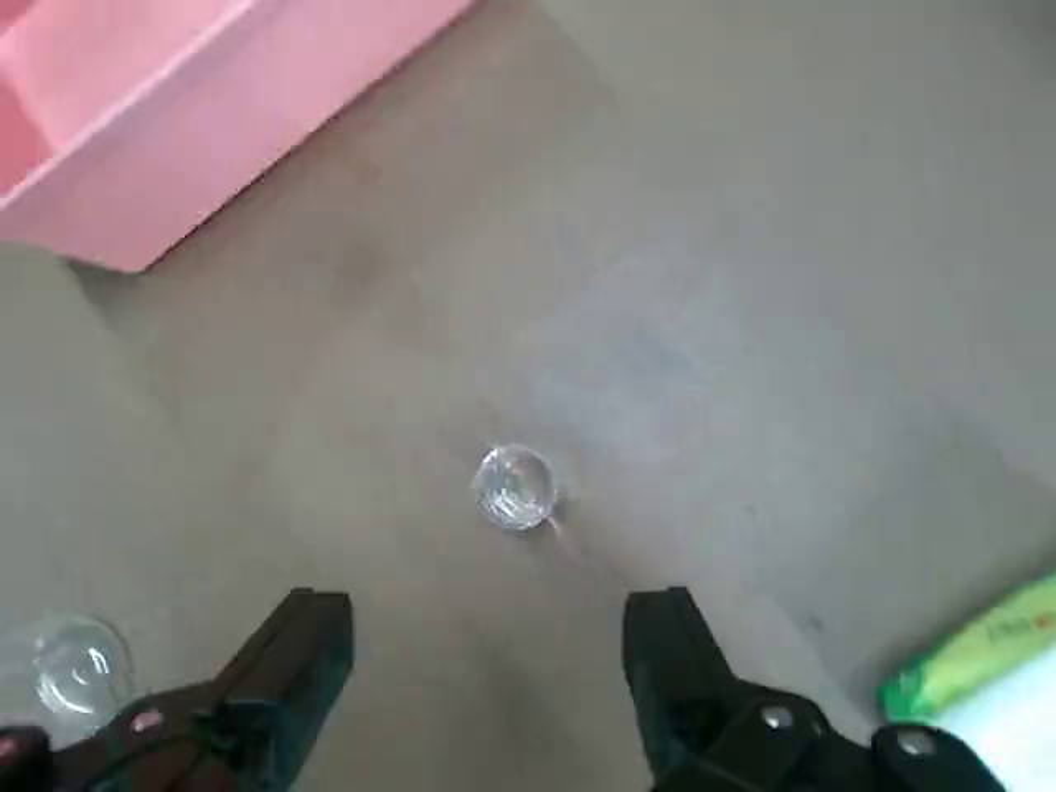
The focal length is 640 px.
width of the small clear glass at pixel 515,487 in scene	4.3 cm
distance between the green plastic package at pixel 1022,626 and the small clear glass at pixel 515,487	23.5 cm
